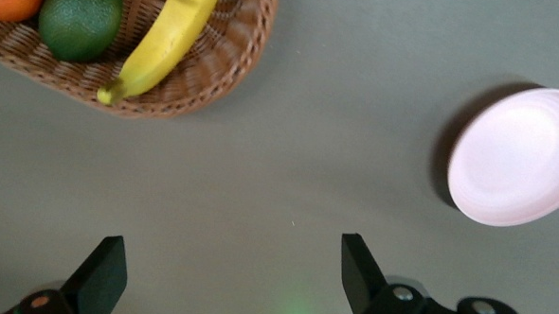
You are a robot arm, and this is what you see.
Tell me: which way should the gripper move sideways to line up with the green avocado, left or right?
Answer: Left
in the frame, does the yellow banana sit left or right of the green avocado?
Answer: Right
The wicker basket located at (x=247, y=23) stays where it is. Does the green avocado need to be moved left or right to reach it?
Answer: Right
